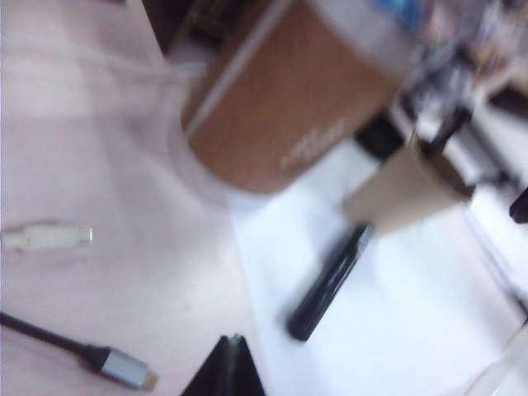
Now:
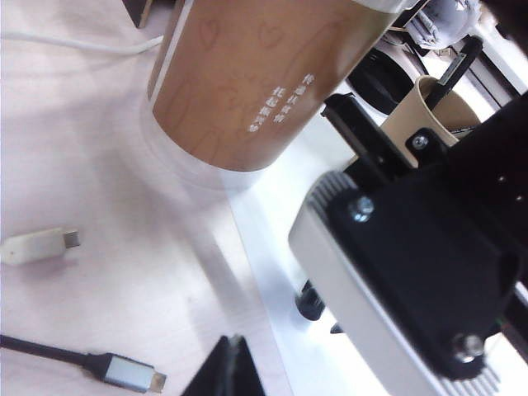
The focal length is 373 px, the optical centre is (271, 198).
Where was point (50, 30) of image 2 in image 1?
[86, 46]
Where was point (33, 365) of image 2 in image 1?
[34, 349]
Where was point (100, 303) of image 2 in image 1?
[104, 298]
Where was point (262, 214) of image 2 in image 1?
[261, 236]
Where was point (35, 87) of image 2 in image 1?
[68, 94]
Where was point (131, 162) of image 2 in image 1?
[146, 172]
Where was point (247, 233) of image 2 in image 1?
[246, 253]
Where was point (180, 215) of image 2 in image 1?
[186, 227]
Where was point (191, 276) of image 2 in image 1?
[191, 285]
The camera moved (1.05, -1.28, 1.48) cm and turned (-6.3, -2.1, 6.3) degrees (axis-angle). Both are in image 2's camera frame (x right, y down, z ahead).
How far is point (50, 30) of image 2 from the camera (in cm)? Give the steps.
Same point in image 1: (86, 46)
Lens distortion: small
Corrected for the turn = (86, 46) rotated by (6.3, 2.1, -6.3) degrees = (76, 21)
Parallax in x = 76 - 50 = 26 px
Pixels from centre = 76 - 271 = -195 px
Depth = (focal length × move right - pixels from centre × move ahead) / parallax = (373 × 1.05 - (-195) × 1.48) / 26 = (391.65 - (-288.6)) / 26 = 680.25 / 26 = 26.2 cm
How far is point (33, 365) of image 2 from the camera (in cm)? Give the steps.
Same point in image 1: (34, 349)
Lens distortion: small
Corrected for the turn = (34, 349) rotated by (6.3, 2.1, -6.3) degrees = (76, 323)
Parallax in x = 76 - 33 = 43 px
Pixels from centre = 76 - 271 = -195 px
Depth = (focal length × move right - pixels from centre × move ahead) / parallax = (373 × 1.05 - (-195) × 1.48) / 43 = (391.65 - (-288.6)) / 43 = 680.25 / 43 = 15.8 cm
